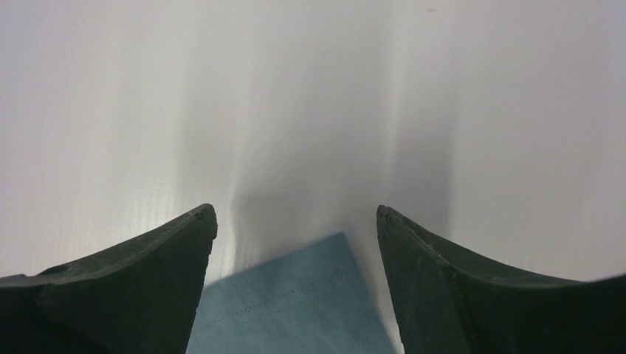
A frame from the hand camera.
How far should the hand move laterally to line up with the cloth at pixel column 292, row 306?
0.2 cm to the left

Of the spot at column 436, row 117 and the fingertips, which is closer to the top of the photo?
the spot at column 436, row 117

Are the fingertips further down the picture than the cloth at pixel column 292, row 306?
no

